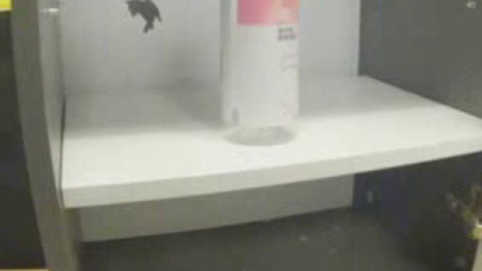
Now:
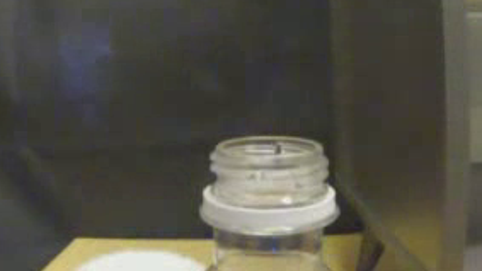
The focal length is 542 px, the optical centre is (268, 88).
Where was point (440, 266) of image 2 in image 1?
out of view
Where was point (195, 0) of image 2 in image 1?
out of view
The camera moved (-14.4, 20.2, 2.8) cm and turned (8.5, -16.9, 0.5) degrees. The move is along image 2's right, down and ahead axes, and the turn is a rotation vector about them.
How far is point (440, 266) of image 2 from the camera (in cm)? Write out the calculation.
Same point in image 1: out of view, so can't triangulate
Depth: about 29.8 cm
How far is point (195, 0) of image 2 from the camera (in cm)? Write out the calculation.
Same point in image 1: out of view, so can't triangulate
Depth: about 74.5 cm
